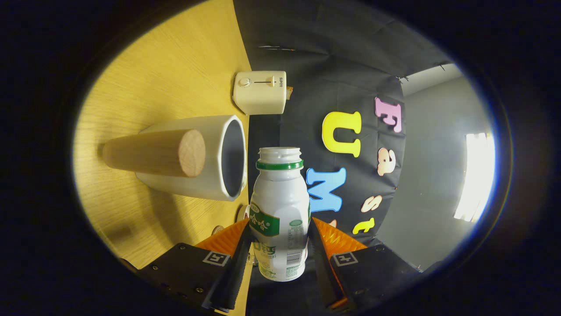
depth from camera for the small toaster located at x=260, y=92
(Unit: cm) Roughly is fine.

roughly 46 centimeters

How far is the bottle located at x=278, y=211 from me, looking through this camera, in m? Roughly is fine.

roughly 0.10 meters

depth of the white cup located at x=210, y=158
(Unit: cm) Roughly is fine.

roughly 9 centimeters

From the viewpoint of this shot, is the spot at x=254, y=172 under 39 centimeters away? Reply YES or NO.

NO

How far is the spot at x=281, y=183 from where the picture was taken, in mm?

roughly 105 millimeters

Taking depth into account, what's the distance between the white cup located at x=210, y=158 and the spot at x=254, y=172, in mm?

roughly 835 millimeters

